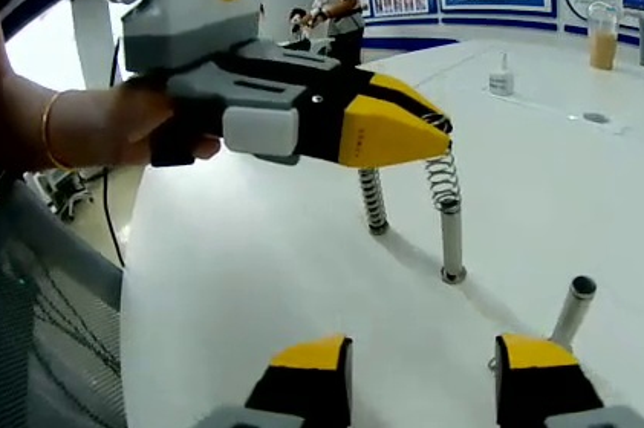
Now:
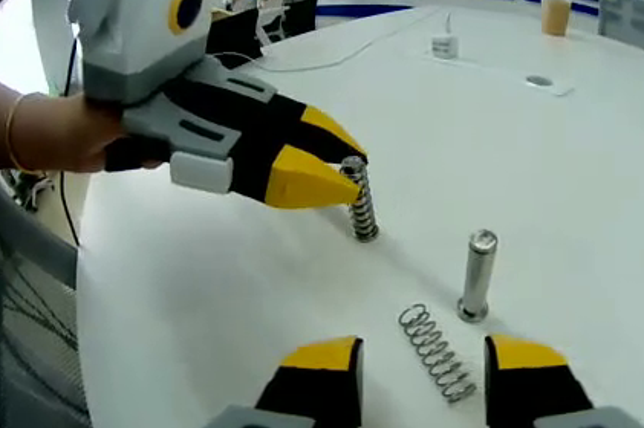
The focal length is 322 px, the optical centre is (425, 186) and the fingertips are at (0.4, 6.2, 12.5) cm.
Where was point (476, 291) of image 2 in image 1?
[566, 333]
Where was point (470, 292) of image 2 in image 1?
[560, 333]
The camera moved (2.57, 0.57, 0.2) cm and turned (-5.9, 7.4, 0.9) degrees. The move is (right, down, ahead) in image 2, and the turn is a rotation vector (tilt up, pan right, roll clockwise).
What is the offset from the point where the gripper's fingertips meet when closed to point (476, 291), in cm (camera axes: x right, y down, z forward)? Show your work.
In image 1: (566, 333)
Lens distortion: too large to triangulate
Depth ≈ 14.1 cm
Right of the camera ≈ 2.3 cm
Down from the camera ≈ 4.8 cm
From the fingertips = (right, down, depth) - fingertips = (2.3, 4.8, 14.1) - (0.4, 6.2, 12.5) = (1.9, -1.4, 1.6) cm
Between the fingers? no
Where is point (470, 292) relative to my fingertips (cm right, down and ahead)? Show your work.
In image 1: (560, 333)
Lens distortion: too large to triangulate
Depth ≈ 14.3 cm
Right of the camera ≈ 2.1 cm
Down from the camera ≈ 4.9 cm
From the fingertips = (right, down, depth) - fingertips = (2.1, 4.9, 14.3) - (0.4, 6.2, 12.5) = (1.7, -1.3, 1.8) cm
Between the fingers? no
